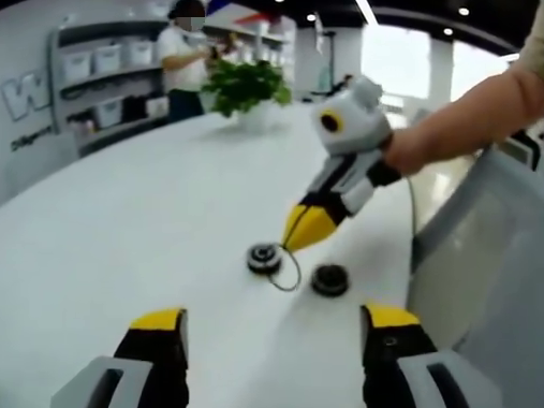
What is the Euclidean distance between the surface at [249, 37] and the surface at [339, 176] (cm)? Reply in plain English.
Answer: 358.9 cm or so.
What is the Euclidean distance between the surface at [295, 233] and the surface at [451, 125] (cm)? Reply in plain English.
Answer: 24.0 cm or so.
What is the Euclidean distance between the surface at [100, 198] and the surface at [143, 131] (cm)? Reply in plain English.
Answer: 226.4 cm or so.
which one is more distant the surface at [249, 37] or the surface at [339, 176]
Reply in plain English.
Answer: the surface at [249, 37]
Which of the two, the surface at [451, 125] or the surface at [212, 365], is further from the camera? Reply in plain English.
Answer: It would be the surface at [451, 125].
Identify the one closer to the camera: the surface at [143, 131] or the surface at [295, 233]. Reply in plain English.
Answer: The surface at [295, 233] is in front.
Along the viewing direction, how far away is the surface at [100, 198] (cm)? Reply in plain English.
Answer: Maybe 44.3 cm.
